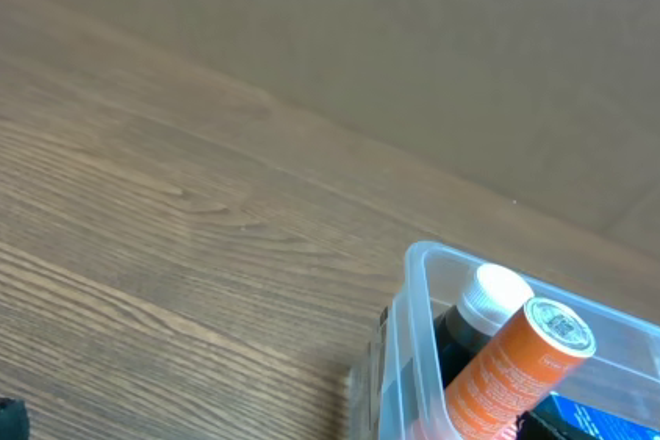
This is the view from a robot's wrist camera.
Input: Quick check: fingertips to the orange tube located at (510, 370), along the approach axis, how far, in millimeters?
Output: 75mm
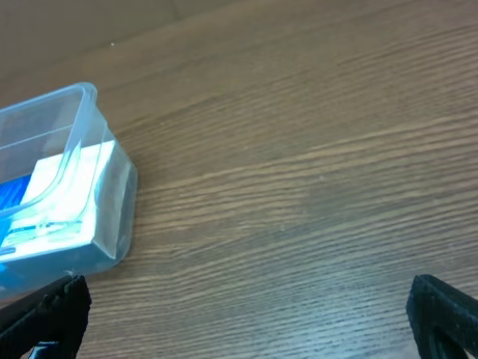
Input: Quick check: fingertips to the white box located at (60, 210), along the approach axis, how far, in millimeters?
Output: 155mm
